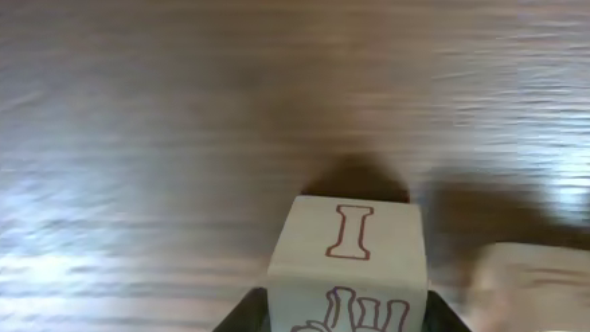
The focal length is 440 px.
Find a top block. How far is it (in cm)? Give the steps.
Pixel: (347, 272)
Edges: (269, 285), (426, 298)
Size in pixels = √((426 − 269)² + (298 − 285)²) = 158 px
Physical size ≈ 3.0 cm
Distance = focal length × physical size / size in pixels = 440 × 3.0 / 158 = 8.4 cm
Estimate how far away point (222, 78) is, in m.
0.096
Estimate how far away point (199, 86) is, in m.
0.097
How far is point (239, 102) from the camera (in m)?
0.098
